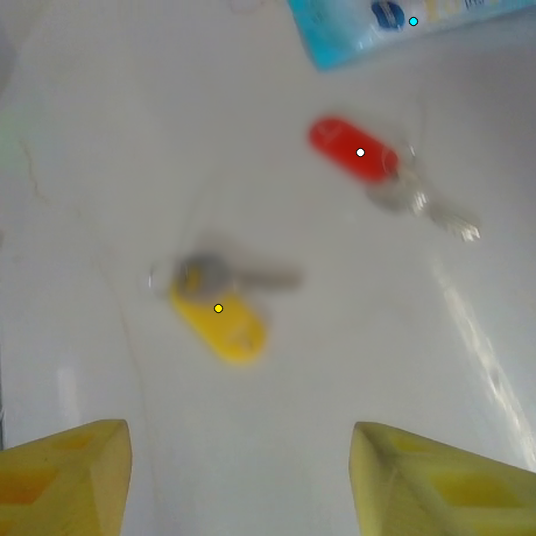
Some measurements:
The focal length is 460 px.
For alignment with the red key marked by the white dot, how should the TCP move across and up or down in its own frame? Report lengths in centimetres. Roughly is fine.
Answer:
6 centimeters right; 3 centimeters up
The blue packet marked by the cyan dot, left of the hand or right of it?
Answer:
Right
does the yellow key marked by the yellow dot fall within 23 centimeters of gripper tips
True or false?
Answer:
True
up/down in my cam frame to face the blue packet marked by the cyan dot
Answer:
Up
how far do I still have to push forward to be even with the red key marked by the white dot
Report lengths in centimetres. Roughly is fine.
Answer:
16 centimeters
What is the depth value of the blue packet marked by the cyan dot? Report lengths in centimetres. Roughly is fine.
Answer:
25 centimeters
